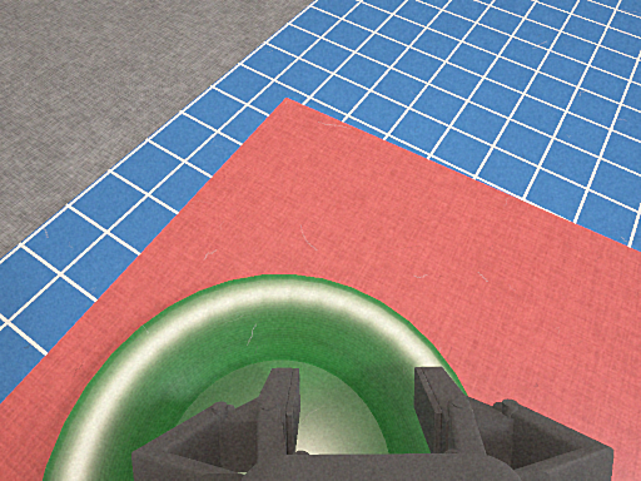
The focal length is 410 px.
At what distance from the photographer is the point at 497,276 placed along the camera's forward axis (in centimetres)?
20.9

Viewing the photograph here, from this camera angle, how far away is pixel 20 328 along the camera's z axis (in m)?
0.187

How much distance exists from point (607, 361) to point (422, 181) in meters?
0.126

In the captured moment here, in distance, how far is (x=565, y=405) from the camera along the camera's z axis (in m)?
0.178

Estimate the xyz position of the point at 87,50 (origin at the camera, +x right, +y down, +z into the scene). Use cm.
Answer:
(-76.3, -62.0, 134.1)

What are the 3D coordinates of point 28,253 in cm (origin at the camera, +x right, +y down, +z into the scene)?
(-14.7, 0.7, 20.7)

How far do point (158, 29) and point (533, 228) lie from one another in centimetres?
154.4

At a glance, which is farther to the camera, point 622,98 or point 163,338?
point 622,98

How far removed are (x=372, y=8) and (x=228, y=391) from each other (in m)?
0.304

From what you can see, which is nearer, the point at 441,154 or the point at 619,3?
the point at 441,154

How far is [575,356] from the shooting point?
0.189 m

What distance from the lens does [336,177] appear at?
0.238 meters

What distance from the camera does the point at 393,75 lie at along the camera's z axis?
287 mm

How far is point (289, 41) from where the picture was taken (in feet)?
0.990

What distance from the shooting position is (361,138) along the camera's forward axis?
0.254 meters

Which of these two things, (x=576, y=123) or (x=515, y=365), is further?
(x=576, y=123)

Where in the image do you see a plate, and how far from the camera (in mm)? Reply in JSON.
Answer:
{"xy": [234, 363], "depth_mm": 177}

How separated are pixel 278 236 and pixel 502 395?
0.129 meters
